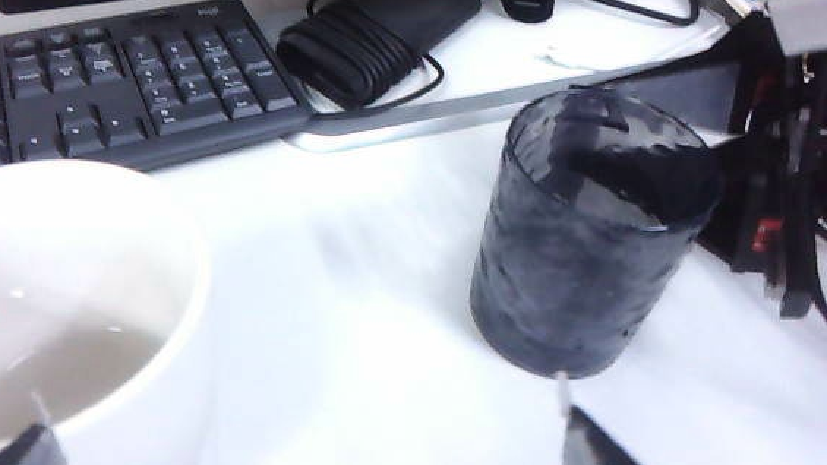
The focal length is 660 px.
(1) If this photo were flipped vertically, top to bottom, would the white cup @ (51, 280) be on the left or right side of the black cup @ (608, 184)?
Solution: left
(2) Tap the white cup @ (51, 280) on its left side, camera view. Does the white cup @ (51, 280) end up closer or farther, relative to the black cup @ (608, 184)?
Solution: closer
